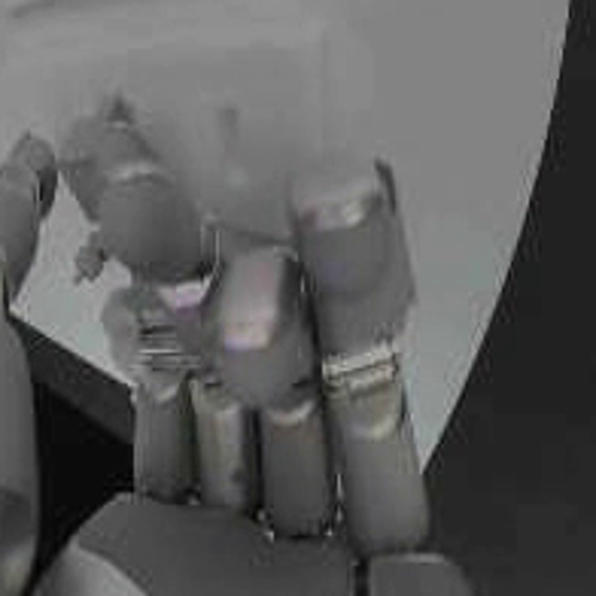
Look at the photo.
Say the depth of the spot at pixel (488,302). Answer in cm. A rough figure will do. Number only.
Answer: 13
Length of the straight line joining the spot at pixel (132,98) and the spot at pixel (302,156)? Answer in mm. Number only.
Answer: 50
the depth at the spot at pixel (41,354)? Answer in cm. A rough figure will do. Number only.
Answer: 39
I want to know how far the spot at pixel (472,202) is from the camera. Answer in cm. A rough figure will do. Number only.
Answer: 11
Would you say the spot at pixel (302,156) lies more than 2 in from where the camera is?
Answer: yep
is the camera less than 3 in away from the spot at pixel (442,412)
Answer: nope
